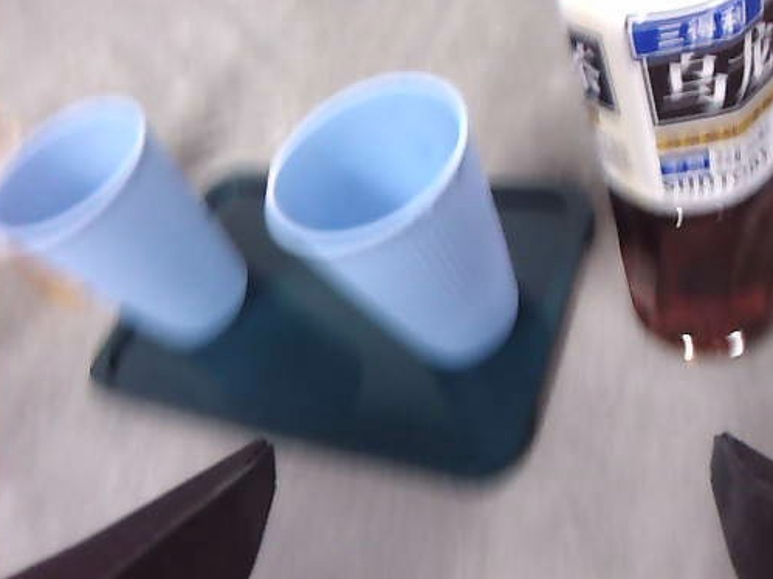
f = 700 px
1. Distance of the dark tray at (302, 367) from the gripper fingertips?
0.256 m
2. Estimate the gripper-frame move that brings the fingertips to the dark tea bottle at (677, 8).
right 0.044 m, up 0.075 m, forward 0.081 m
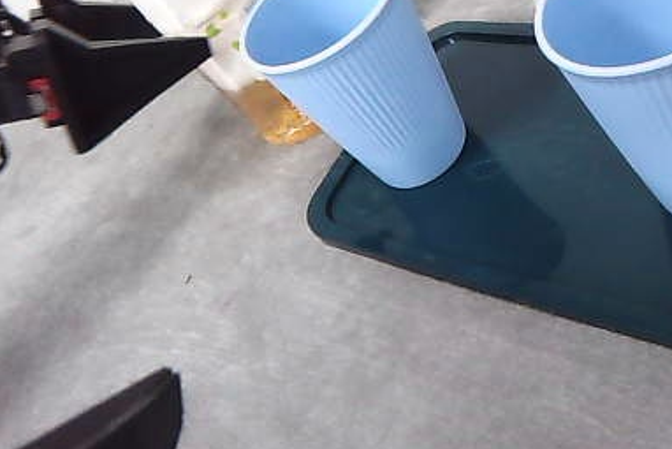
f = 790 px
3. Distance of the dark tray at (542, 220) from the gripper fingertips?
0.254 m
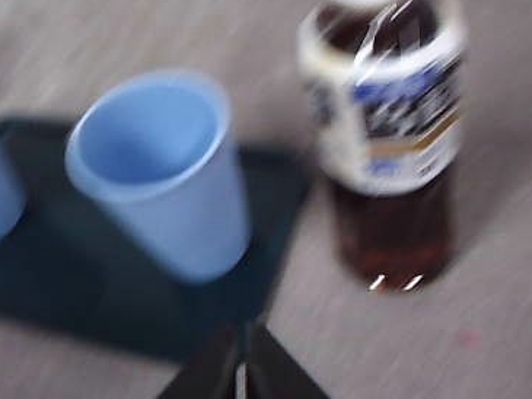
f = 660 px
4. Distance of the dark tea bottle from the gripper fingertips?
0.150 m
